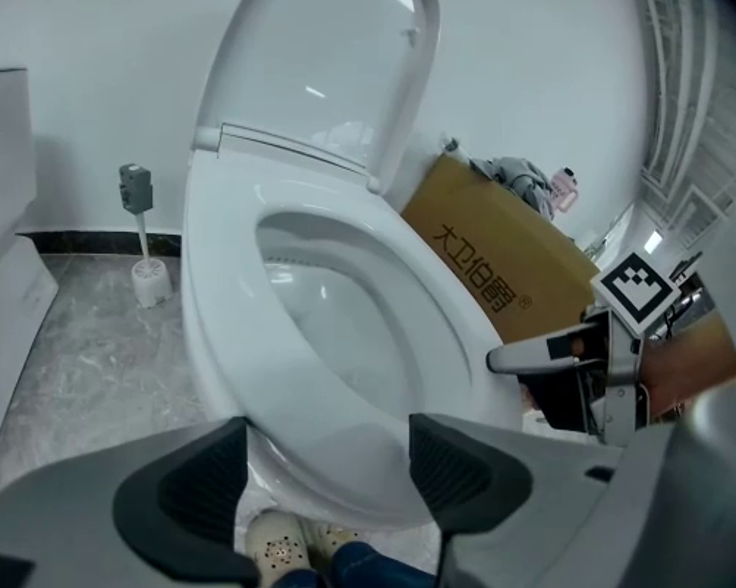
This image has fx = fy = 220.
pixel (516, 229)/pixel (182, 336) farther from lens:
pixel (516, 229)
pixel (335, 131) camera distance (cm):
39
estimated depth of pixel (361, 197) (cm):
41
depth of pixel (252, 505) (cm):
33
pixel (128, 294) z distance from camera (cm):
43
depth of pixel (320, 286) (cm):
45
